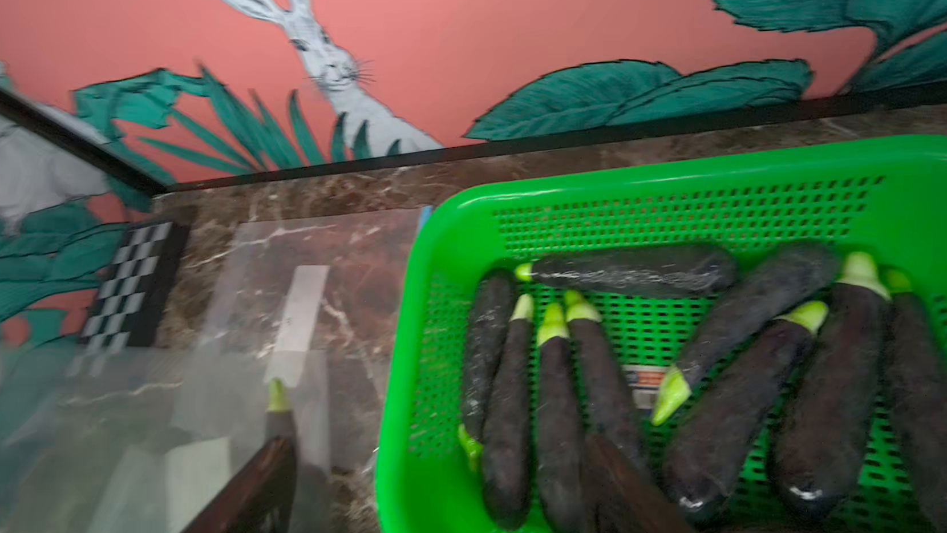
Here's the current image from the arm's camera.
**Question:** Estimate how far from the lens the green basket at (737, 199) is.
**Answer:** The estimated depth of the green basket at (737, 199) from the camera is 10.5 in.

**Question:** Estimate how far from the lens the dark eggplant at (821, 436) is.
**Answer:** The estimated depth of the dark eggplant at (821, 436) from the camera is 8.8 in.

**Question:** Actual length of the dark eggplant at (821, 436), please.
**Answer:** Along its longest axis, the dark eggplant at (821, 436) measures 6.5 in.

